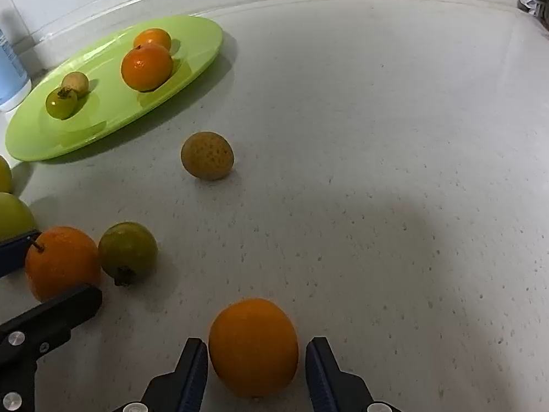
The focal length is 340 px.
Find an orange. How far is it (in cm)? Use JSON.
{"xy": [252, 338], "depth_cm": 10.7}
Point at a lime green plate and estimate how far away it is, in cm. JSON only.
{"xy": [35, 136], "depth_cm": 23.3}
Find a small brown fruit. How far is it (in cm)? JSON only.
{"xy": [206, 154], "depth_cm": 16.6}
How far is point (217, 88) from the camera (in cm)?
23.1
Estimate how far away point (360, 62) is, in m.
0.225
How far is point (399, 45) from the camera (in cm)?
23.5
